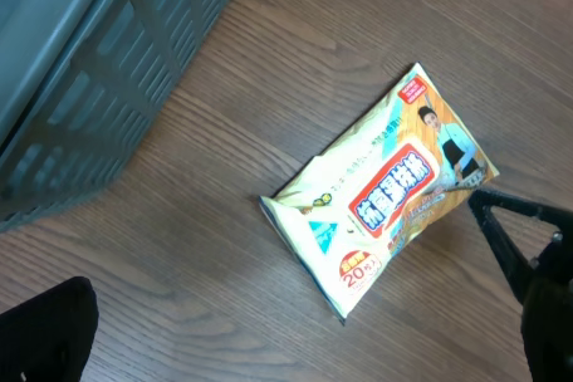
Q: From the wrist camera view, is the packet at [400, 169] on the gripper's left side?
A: no
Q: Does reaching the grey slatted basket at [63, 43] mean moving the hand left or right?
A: left
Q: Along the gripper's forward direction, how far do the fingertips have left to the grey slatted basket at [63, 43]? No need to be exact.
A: about 0.07 m
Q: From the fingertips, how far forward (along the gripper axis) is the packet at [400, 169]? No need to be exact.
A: about 0.26 m
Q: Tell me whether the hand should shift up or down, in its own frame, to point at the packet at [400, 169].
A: down
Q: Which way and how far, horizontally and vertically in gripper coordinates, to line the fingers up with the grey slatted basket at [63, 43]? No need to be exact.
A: left 0.08 m; up 0.05 m
